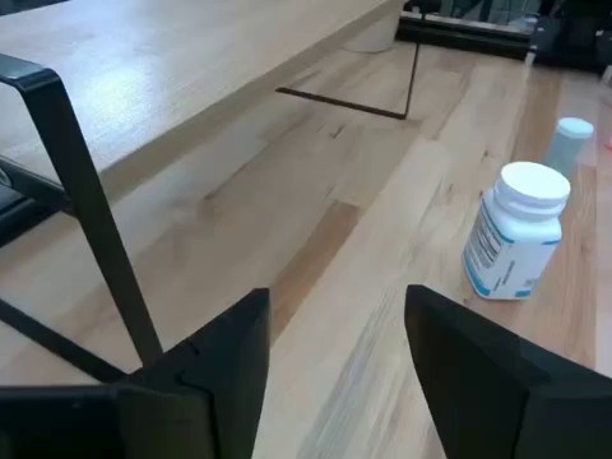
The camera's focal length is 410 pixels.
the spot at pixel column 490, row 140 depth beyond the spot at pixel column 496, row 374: 38.9 cm
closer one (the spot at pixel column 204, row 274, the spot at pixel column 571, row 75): the spot at pixel column 204, row 274
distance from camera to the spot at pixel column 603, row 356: 25.3 cm
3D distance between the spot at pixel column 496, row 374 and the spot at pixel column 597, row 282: 29.5 cm
